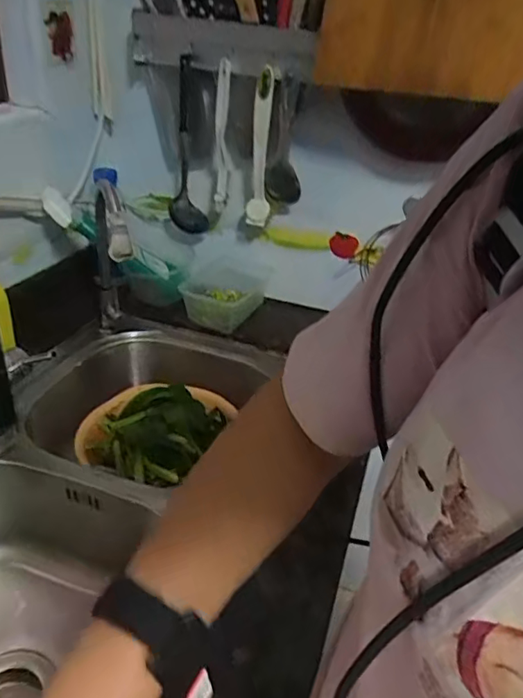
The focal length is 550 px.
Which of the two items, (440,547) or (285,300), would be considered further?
(285,300)

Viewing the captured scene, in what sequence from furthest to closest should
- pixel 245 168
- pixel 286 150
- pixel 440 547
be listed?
pixel 245 168
pixel 286 150
pixel 440 547

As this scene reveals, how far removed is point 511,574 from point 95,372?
0.882 meters

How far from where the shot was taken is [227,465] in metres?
0.346

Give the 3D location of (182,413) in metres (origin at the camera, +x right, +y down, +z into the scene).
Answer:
(-0.126, 0.103, 0.868)

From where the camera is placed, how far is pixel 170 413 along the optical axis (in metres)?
0.861

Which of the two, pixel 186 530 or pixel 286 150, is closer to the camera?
pixel 186 530

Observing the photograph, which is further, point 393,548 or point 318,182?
point 318,182

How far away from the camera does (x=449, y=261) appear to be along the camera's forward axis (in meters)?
0.244

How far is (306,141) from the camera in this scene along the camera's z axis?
100.9cm

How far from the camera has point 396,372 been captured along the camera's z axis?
0.922 ft

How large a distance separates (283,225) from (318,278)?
0.424ft

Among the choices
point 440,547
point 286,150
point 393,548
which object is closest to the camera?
point 440,547

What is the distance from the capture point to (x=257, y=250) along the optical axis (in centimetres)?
113.4

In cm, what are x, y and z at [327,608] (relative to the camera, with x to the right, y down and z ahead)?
(6.4, 25.1, 53.1)

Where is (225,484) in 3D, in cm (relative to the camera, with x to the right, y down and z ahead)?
(-2.2, 8.4, 34.1)

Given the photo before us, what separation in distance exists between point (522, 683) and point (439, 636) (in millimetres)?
32

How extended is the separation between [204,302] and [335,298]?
0.860 ft

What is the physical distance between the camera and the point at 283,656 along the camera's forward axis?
506 millimetres

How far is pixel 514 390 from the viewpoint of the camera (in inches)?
6.95

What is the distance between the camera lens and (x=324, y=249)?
113.2 cm

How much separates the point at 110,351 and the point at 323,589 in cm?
61.0

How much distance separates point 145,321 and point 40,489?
396 mm
